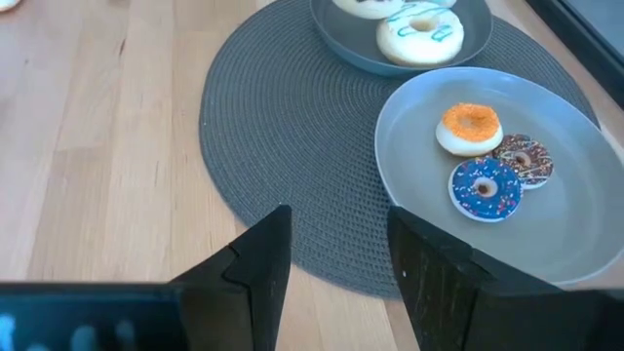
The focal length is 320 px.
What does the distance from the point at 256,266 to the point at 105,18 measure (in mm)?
406

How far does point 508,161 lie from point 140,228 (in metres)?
0.280

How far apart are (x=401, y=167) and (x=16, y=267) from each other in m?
0.285

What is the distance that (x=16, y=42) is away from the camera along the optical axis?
0.324 metres

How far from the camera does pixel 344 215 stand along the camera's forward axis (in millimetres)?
238

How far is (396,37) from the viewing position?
29.7 centimetres

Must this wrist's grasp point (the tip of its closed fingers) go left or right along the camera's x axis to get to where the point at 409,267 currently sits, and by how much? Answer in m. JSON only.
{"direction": "right", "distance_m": 0.018}

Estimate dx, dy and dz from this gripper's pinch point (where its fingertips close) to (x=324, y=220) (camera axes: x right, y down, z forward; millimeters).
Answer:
(-1, 16, 127)

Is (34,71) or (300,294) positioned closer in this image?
(300,294)

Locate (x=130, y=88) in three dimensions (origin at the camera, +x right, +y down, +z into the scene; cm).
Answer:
(-17.2, -8.2, 29.8)

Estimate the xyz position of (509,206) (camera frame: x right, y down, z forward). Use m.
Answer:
(0.139, 0.022, 0.221)

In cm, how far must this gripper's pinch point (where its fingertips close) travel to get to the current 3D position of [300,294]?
12.0

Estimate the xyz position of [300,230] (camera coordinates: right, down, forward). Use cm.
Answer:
(-0.8, 4.1, 23.2)

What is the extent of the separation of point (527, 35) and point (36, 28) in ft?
1.768

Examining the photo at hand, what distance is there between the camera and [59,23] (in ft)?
1.119

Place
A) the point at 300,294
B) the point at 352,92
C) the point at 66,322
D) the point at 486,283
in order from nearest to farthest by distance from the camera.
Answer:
1. the point at 66,322
2. the point at 486,283
3. the point at 300,294
4. the point at 352,92

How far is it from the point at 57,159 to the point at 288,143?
0.620 feet

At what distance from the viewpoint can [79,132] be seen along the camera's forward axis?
27.1cm

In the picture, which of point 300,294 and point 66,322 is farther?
point 300,294

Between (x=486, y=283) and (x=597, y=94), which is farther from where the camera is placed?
(x=597, y=94)

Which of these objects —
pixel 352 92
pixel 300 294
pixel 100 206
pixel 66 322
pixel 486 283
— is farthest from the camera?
pixel 352 92

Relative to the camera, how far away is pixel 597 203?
234mm

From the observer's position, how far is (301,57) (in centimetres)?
32.4

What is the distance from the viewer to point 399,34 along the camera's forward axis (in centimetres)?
29.6

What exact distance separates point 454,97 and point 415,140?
66mm

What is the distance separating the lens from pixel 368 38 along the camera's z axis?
1.083 feet

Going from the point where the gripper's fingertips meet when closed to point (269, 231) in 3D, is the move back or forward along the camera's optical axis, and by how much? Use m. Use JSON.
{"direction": "back", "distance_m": 0.025}
